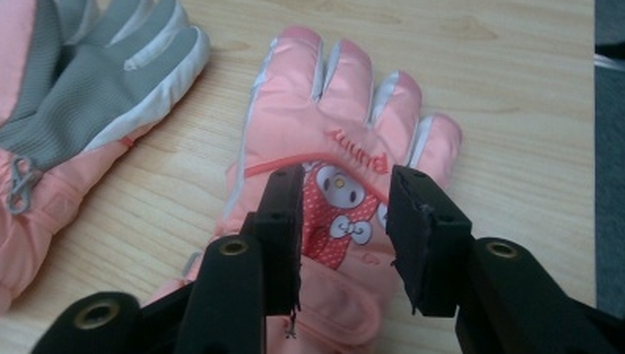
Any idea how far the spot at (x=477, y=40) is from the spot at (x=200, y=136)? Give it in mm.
roughly 198 mm

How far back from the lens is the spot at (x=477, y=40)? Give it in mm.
roughly 238 mm

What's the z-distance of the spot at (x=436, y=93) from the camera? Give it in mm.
roughly 216 mm

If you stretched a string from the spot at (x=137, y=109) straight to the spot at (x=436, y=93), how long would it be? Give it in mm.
roughly 179 mm

